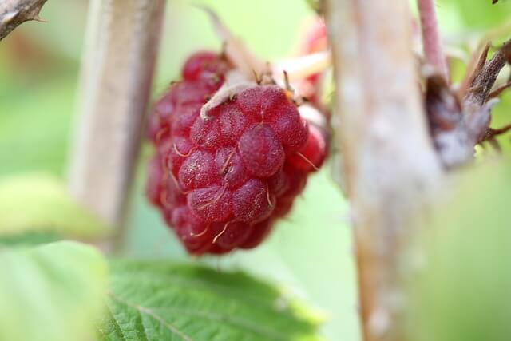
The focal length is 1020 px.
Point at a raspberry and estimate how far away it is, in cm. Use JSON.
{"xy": [227, 158], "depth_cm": 9.9}
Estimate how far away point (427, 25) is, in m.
0.091
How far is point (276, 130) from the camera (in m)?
0.098
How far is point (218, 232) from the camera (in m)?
0.103
